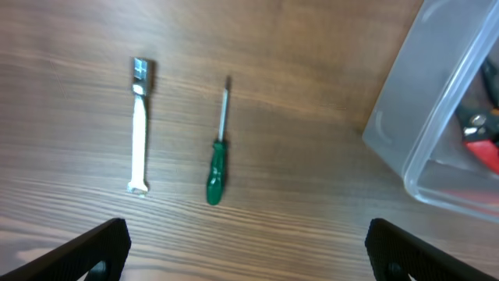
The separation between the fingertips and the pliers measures 290 millimetres.
